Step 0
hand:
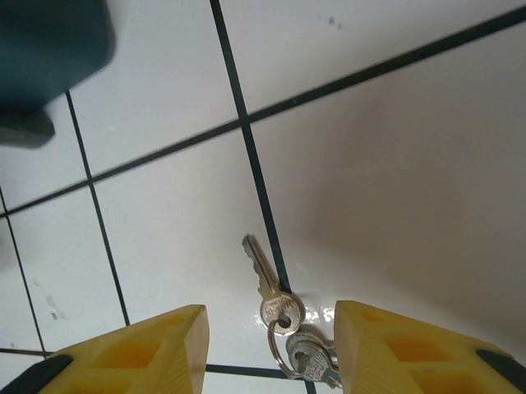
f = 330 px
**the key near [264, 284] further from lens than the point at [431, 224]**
yes

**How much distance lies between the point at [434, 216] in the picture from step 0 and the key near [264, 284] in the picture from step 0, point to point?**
65 mm

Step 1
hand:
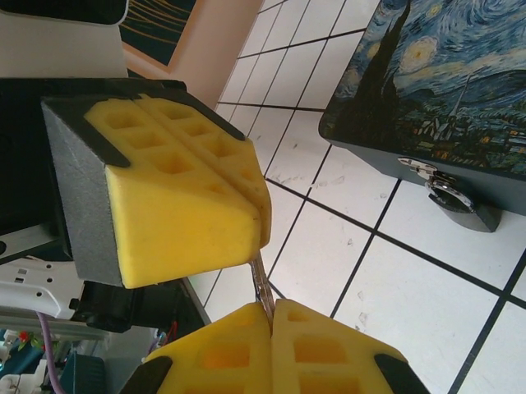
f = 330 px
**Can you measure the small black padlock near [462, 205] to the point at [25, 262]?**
449 mm

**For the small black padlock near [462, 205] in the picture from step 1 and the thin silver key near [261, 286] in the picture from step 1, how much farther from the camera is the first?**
87 mm

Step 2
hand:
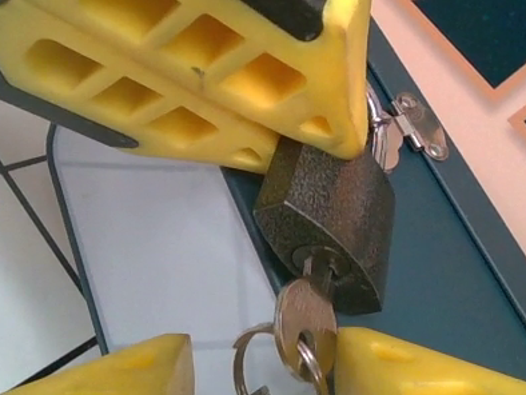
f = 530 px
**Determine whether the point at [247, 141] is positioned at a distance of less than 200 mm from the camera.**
yes

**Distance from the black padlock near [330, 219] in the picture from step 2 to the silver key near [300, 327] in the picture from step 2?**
19 mm

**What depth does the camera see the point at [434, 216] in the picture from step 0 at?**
95 mm

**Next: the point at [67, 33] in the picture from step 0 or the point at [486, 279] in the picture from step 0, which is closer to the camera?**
the point at [486, 279] in the picture from step 0

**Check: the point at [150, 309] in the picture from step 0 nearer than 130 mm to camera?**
no

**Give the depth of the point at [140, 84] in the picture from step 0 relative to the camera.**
143 mm

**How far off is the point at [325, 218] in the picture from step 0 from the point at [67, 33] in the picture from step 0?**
126 mm

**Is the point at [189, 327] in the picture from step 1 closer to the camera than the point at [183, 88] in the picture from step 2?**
no

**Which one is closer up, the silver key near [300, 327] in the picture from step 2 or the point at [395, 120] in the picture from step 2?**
the silver key near [300, 327] in the picture from step 2

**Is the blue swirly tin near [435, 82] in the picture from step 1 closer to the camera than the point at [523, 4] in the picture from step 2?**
yes

